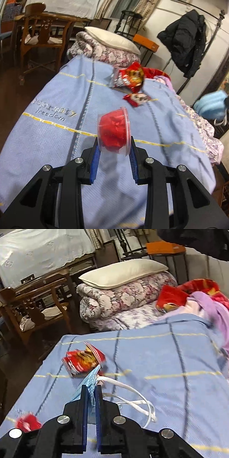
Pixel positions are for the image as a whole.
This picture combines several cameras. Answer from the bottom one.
(1) Find the distance between pixel (x=7, y=352) and the camera. Use a full sentence.
Solution: The distance from the camera to pixel (x=7, y=352) is 1.863 m.
(2) From this vantage point, how far off is pixel (x=212, y=420)? Use a full sentence.
Solution: From where the picture was taken, pixel (x=212, y=420) is about 0.194 m away.
(3) Let me know the depth of pixel (x=126, y=426). Use a full sentence.
Solution: From the viewpoint of this photo, pixel (x=126, y=426) is 0.075 m away.
(4) Camera distance of pixel (x=213, y=341)? Use a full sentence.
Solution: Looking through the camera, pixel (x=213, y=341) is about 0.421 m away.
(5) How far away from the viewer does pixel (x=172, y=375) sit? Use a full sentence.
Solution: The camera's distance to pixel (x=172, y=375) comes out to 0.301 m.
(6) Is pixel (x=68, y=239) nearer to the camera than pixel (x=180, y=244), or the other way round? Use a full sentence.
Solution: Of pixel (x=180, y=244) and pixel (x=68, y=239), the one in front from the camera's view is pixel (x=180, y=244).
